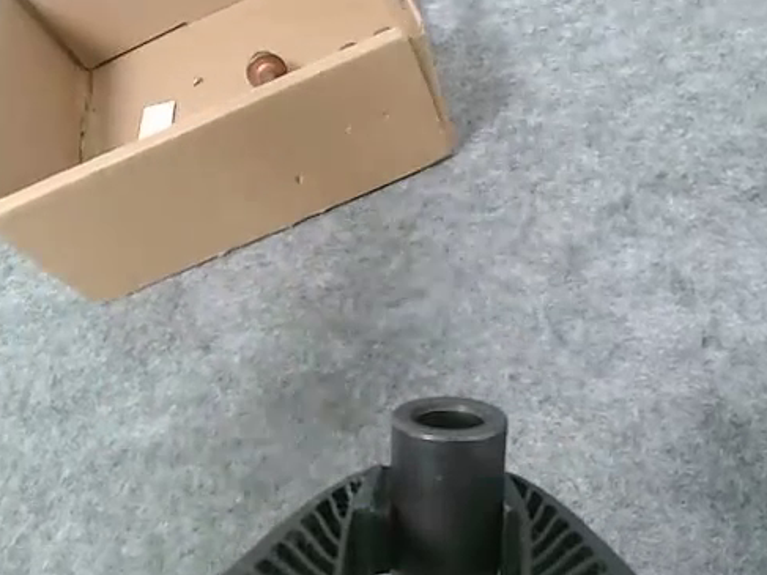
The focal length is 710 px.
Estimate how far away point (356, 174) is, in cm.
31.6
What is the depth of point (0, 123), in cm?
32.5
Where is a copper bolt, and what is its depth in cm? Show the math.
Pixel: (270, 65)
Endpoints: (245, 74), (280, 59)
Size in the image = √((280 - 245)² + (74 - 59)²) = 38 px
True size ≈ 1.9 cm
Depth = focal length · true size / size in the image = 710 · 1.9 / 38 = 35.5 cm
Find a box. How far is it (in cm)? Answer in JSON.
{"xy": [112, 208], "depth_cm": 29.3}
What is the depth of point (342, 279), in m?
0.31
